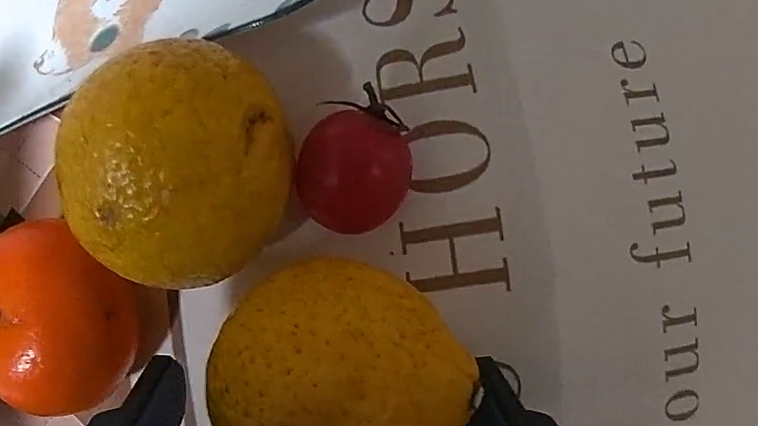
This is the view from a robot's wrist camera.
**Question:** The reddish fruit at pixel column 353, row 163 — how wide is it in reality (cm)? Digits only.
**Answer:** 3.2

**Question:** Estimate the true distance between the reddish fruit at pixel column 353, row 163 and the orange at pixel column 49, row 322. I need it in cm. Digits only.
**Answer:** 9.0

